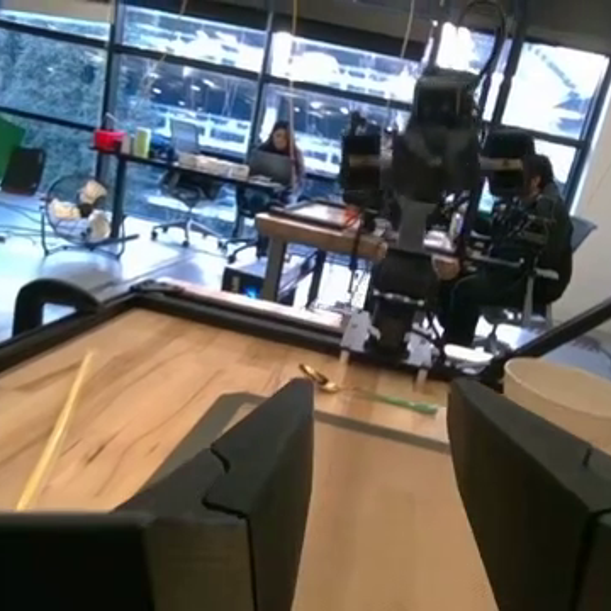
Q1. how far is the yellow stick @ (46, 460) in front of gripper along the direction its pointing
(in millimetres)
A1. 258 millimetres

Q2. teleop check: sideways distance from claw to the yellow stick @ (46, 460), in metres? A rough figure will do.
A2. 0.23 metres left

